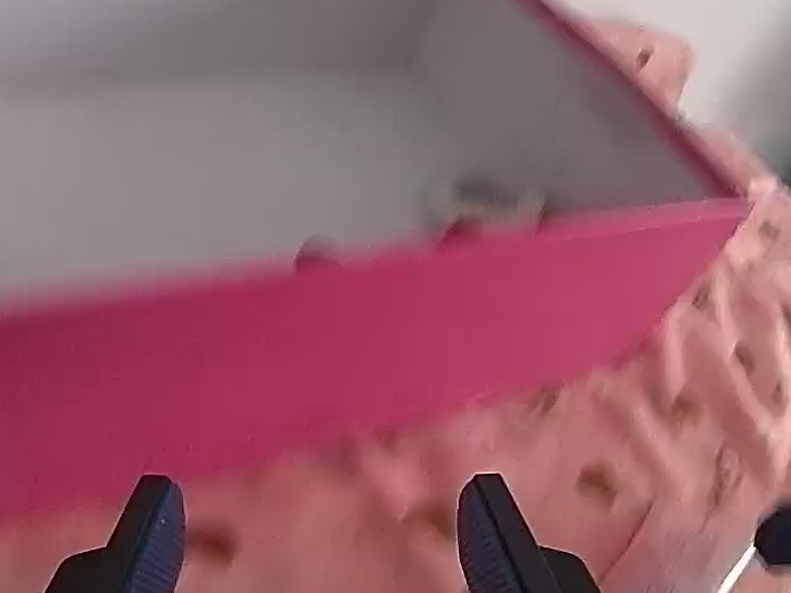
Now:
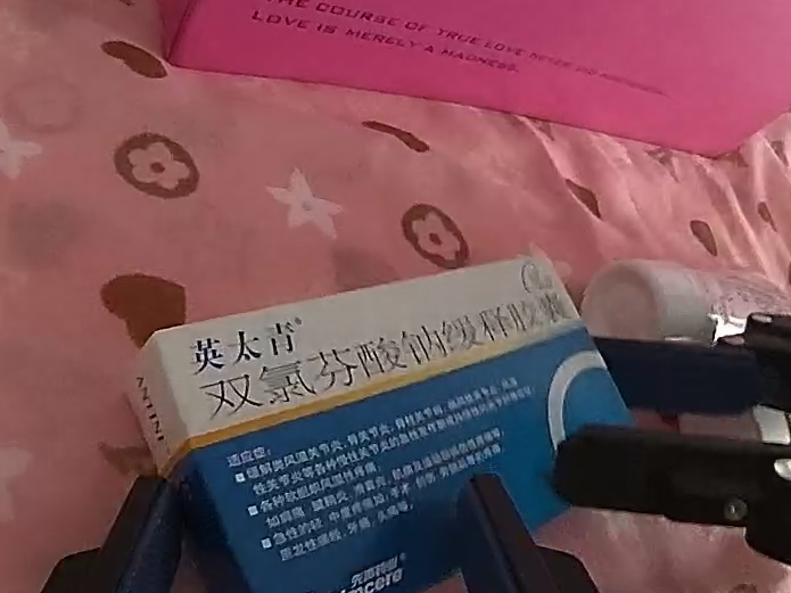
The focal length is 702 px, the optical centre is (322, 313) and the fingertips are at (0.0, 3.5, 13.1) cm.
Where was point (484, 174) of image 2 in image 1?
[303, 558]
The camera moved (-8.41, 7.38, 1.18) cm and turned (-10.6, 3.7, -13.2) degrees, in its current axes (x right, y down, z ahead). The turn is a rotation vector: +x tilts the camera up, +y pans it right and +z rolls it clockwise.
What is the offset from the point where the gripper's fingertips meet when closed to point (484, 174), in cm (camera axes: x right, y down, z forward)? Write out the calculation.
In image 1: (303, 558)
Lens distortion: small
Without the rotation = (303, 558) rotated by (10.6, -3.7, 13.2) degrees = (221, 406)
Disparity in x = 221 - 484 = -263 px
Pixels from centre = 221 - 322 = -101 px
Depth = (focal length · move right - pixels from centre · move ahead) / disparity = (702 · (-8.41) - (-101) · 1.18) / (-263) = (-5903.82 - (-119.18)) / (-263) = -5784.64 / (-263) = 22.0 cm
Right of the camera ≈ 5.2 cm
Down from the camera ≈ -4.5 cm
From the fingertips = (right, down, depth) - fingertips = (5.2, -4.5, 22.0) - (0.0, 3.5, 13.1) = (5.2, -8.0, 8.9) cm
If I closed now, would that point be between the fingertips? no
